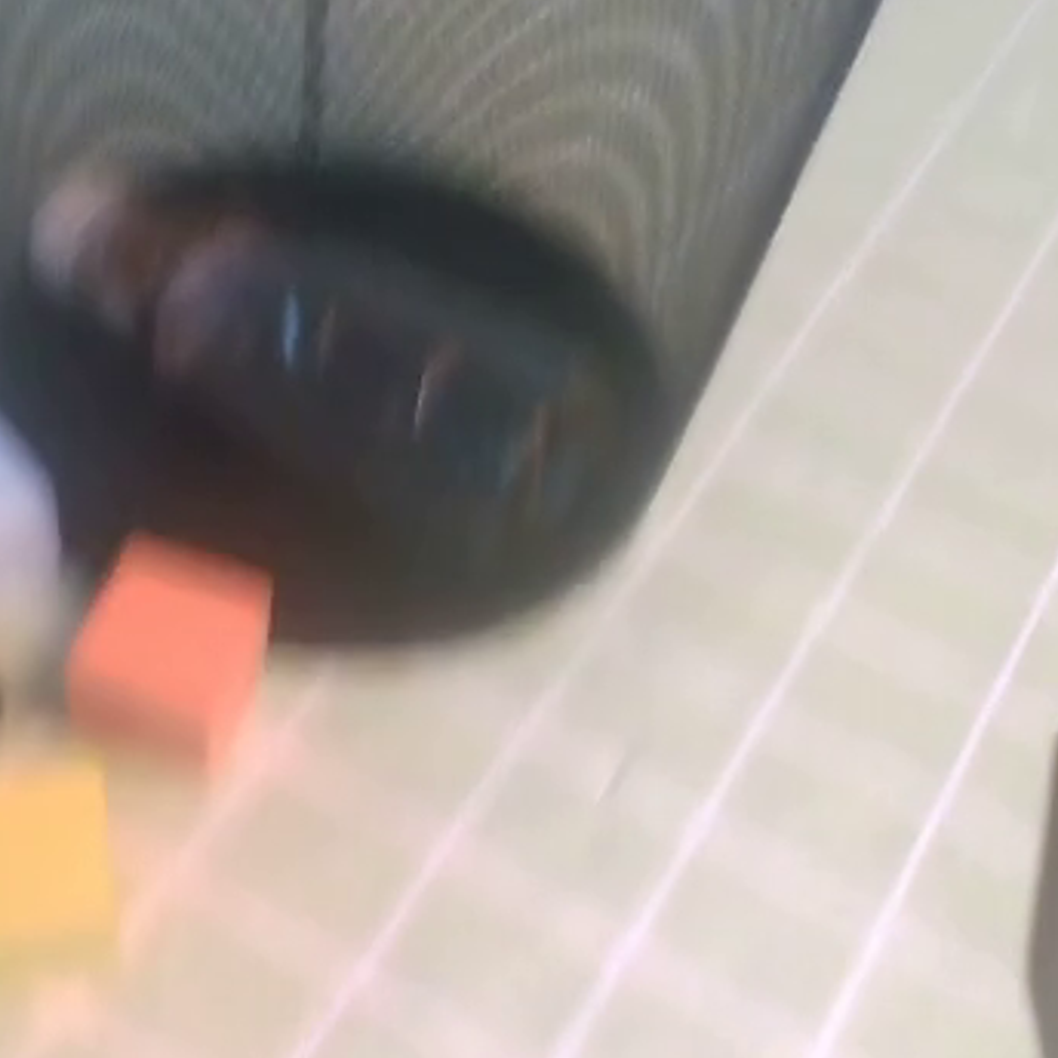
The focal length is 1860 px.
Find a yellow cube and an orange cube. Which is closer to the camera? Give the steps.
Yellow cube: pixel (26, 887), depth ≈ 38.3 cm
Orange cube: pixel (170, 647), depth ≈ 42.6 cm
Depths: 38.3 < 42.6
Closer to the camera: yellow cube
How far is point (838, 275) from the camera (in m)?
0.580
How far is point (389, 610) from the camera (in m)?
0.467
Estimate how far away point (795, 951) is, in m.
0.433
